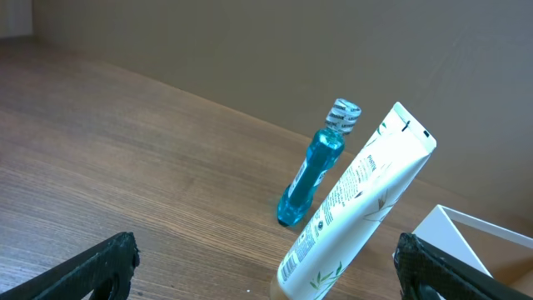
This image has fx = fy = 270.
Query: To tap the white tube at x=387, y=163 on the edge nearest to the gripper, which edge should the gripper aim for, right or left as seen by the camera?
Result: Left
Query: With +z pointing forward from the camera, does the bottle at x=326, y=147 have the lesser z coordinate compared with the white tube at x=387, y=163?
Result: No
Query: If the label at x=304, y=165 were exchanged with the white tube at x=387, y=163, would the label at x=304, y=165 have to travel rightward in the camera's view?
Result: Yes
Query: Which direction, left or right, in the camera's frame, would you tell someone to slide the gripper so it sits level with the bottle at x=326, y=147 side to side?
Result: Right
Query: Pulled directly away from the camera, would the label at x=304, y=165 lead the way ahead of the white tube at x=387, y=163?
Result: Yes
